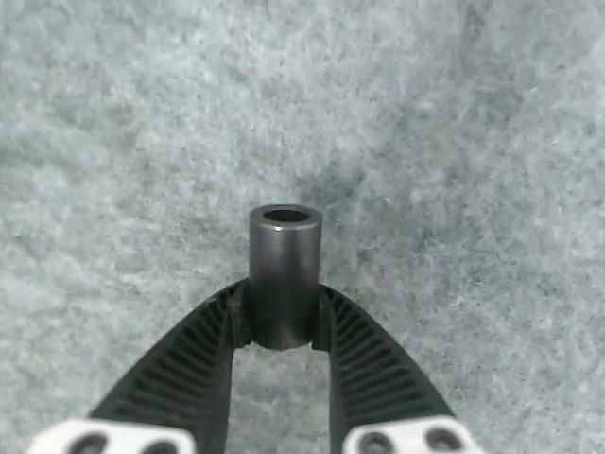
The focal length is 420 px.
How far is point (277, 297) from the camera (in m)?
0.11
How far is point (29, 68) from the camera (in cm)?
12.0
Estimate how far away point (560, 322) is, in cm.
15.2
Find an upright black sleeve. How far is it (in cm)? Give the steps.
Position in the image: (285, 270)
Endpoints: (283, 349), (286, 204)
Span in pixels = √((286 − 283)² + (349 − 204)²) = 145 px
Physical span ≈ 4.0 cm
Depth = focal length × physical span ÷ span in pixels = 420 × 4.0 ÷ 145 = 11.6 cm
